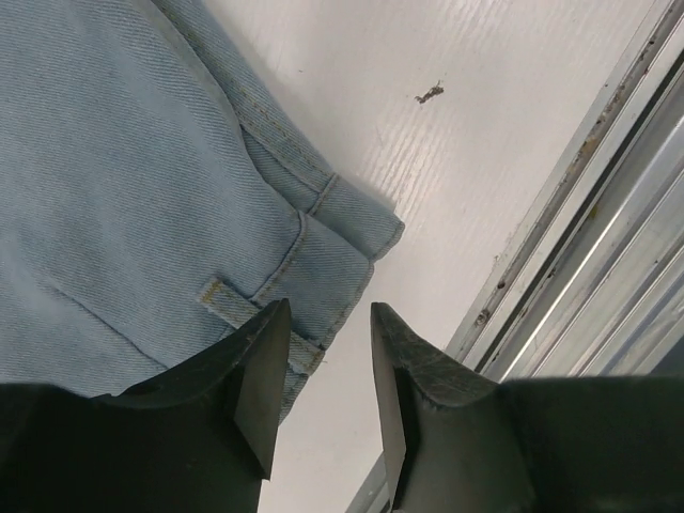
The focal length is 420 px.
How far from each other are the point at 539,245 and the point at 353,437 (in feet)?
0.56

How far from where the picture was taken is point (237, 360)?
0.09 meters

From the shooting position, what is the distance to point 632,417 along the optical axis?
1.19 inches

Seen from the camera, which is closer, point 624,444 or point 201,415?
point 624,444

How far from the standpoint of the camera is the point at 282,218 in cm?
18.3

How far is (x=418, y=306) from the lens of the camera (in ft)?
0.76

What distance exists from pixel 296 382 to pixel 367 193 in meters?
0.10

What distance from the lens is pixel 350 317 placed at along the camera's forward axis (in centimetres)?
23.6

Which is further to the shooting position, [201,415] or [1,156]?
[1,156]

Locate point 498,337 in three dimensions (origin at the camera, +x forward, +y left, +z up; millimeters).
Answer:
(268, -101, -51)

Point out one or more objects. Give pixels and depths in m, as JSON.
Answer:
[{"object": "small dark scrap", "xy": [430, 93], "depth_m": 0.182}, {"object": "denim", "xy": [140, 182], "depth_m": 0.186}]

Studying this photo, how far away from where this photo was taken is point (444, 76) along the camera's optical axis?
180 millimetres

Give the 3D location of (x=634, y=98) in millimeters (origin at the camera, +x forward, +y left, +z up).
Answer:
(197, -140, 76)

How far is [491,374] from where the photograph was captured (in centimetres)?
27.3

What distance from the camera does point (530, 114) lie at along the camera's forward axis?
0.19m

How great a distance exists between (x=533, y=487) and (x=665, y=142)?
0.765ft

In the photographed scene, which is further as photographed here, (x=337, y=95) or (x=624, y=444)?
(x=337, y=95)

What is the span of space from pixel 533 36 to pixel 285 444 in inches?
10.67
